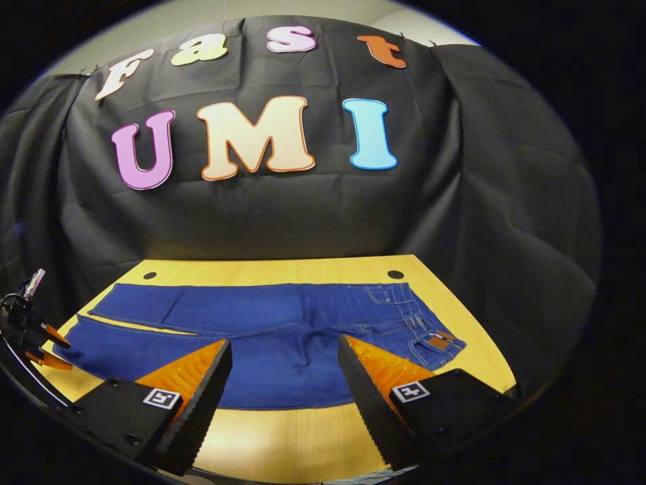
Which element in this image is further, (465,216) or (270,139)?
(465,216)

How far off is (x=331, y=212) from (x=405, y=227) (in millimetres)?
313

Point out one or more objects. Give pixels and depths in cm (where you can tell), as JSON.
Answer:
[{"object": "table", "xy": [282, 438]}, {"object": "jeans", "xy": [268, 330], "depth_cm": 40.4}]

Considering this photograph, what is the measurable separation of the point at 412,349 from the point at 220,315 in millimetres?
439

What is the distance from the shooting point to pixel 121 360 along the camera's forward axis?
232 millimetres

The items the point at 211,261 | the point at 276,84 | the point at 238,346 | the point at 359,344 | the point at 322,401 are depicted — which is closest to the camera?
the point at 359,344

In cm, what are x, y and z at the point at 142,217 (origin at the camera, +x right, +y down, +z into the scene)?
(-67.7, -11.9, 60.6)

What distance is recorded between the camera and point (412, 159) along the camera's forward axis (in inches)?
27.81

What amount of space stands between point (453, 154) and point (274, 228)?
83.1 cm

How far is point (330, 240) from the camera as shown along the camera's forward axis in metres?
0.77

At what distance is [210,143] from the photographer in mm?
566

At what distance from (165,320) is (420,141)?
1055 mm

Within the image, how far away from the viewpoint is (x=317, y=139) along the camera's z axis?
637 millimetres

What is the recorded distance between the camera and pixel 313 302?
1.721 ft

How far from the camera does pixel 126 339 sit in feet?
0.97

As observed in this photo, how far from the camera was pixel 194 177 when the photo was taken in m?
0.60

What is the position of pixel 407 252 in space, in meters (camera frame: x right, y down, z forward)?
(0.358, 0.044, 0.863)

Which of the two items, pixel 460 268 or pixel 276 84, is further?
pixel 460 268
